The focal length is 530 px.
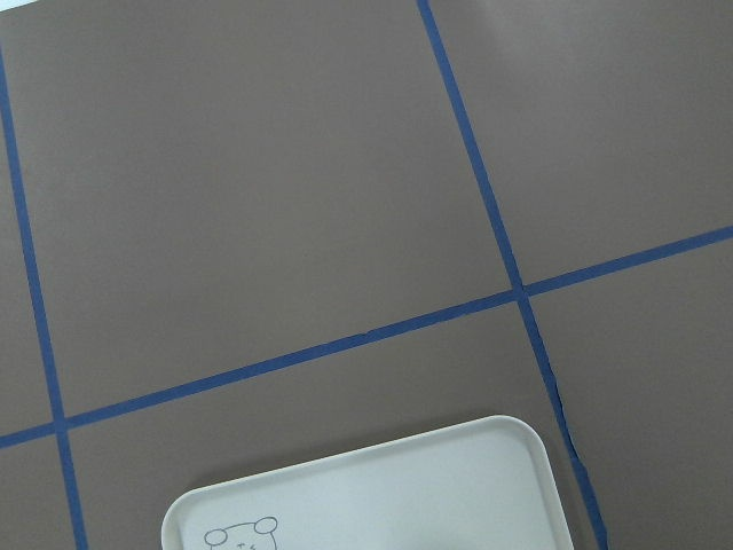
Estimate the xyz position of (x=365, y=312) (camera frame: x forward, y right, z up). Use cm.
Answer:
(44.7, -0.1, -2.9)

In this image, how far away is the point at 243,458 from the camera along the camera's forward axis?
0.435 metres

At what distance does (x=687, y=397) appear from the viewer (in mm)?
420

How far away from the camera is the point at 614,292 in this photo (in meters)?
0.437

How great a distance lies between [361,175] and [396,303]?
11.6 cm

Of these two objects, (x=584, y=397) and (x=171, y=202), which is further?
(x=171, y=202)

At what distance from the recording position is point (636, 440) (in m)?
0.418

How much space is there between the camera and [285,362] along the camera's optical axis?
445mm

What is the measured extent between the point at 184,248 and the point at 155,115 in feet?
0.426

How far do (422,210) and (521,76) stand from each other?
0.494ft

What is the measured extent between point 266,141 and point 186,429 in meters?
0.257

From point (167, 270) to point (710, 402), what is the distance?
0.459m

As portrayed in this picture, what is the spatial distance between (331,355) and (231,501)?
0.140 meters

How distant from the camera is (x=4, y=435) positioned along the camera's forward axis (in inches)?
17.72

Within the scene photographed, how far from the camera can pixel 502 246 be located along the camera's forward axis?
44.9cm

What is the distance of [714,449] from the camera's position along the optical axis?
413 millimetres

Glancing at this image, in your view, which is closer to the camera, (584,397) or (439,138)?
(584,397)

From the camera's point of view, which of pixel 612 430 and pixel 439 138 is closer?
pixel 612 430

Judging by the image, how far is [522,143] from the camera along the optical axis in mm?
461

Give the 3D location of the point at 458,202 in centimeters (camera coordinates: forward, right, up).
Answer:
(45.7, 7.9, 6.5)

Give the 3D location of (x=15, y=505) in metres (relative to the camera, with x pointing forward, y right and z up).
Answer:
(0.440, -0.293, -0.190)
